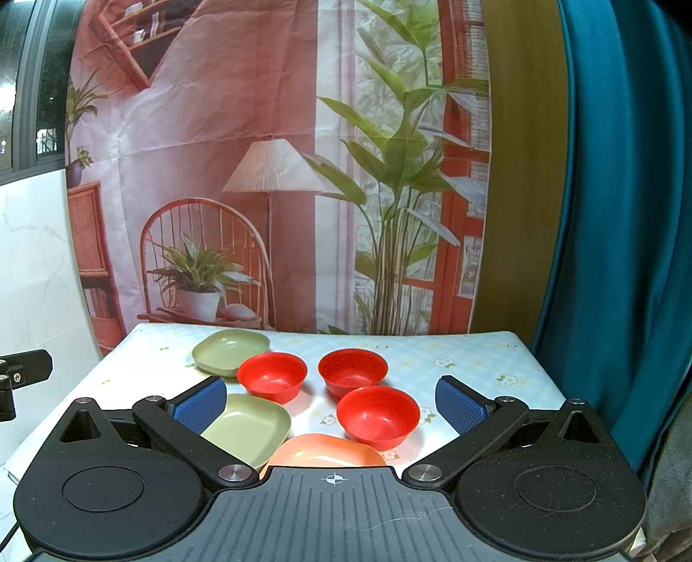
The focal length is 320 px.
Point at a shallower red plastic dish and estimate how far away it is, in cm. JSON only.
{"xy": [344, 369], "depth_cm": 58.2}
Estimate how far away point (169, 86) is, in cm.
62.2
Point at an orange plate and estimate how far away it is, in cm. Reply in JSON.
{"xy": [311, 449], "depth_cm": 40.3}
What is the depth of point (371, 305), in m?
0.794
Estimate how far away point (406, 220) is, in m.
0.699
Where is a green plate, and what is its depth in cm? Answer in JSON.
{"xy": [219, 354], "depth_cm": 65.4}
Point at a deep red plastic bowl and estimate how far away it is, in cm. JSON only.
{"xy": [378, 416], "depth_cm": 47.9}
